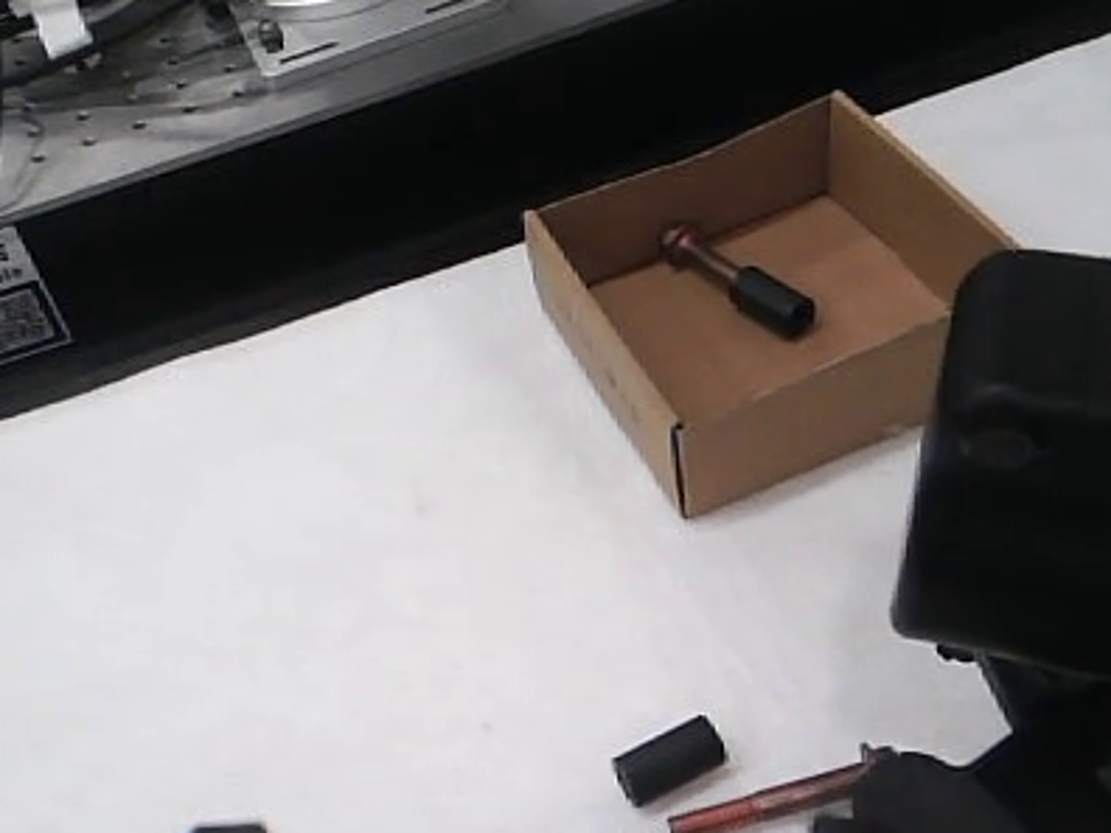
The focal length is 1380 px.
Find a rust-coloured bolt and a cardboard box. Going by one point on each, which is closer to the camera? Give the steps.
Rust-coloured bolt: pixel (809, 795), depth ≈ 41.8 cm
Cardboard box: pixel (820, 200), depth ≈ 61.6 cm
Comparison: 41.8 < 61.6
Closer to the camera: rust-coloured bolt
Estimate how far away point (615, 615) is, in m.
0.489
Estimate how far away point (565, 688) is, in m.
0.473
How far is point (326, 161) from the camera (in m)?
0.650
